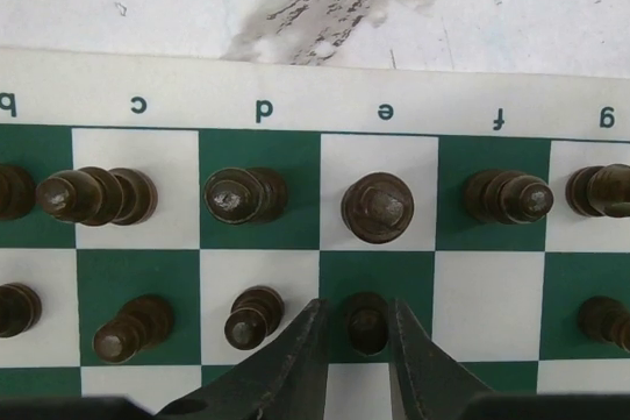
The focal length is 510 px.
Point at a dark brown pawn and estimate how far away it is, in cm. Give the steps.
Pixel: (136, 330)
Endpoints: (92, 348), (172, 308)
Size in pixels = sqrt((172 - 92)**2 + (348 - 308)**2) = 89 px
Physical size ~ 2.6 cm
Depth = focal length * physical size / size in pixels = 510 * 2.6 / 89 = 14.9 cm
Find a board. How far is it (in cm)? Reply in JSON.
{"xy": [47, 112], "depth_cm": 14.8}
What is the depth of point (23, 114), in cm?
14.8
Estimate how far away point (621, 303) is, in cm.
16.4
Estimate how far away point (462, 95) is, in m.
0.160
